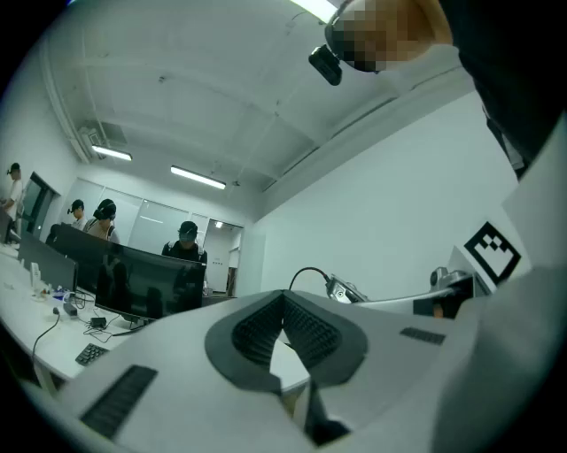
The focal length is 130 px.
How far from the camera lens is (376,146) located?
1179mm

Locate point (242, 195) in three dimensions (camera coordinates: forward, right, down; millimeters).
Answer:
(3528, -1148, -805)

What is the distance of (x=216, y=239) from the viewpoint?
10.229 feet

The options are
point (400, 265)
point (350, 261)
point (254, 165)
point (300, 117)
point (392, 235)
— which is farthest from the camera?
point (254, 165)

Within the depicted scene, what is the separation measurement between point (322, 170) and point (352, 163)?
30.76 inches

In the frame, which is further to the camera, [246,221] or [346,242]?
[246,221]

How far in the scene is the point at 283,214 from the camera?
234.1cm

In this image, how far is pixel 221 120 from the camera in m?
1.928

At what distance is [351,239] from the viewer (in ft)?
4.093

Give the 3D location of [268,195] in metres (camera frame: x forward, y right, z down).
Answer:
(3.662, -0.428, -0.845)

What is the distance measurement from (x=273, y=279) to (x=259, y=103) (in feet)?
8.799

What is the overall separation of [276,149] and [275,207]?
4.283 feet

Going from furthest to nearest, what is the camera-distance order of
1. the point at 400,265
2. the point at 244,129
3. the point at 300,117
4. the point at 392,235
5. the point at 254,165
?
the point at 254,165 > the point at 244,129 > the point at 300,117 > the point at 392,235 > the point at 400,265

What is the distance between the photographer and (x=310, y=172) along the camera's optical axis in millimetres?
2419

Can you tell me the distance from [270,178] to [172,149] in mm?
2586

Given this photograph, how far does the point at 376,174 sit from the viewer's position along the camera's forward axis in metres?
1.146

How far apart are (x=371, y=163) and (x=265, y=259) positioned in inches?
88.20

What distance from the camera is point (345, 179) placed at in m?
1.457

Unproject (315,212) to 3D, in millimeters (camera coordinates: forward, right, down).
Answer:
(1735, 418, -165)

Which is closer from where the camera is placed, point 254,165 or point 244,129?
point 244,129

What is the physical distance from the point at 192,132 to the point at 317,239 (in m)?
3.072

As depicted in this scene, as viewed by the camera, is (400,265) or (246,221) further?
(246,221)

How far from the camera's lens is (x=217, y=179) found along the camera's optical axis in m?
3.146
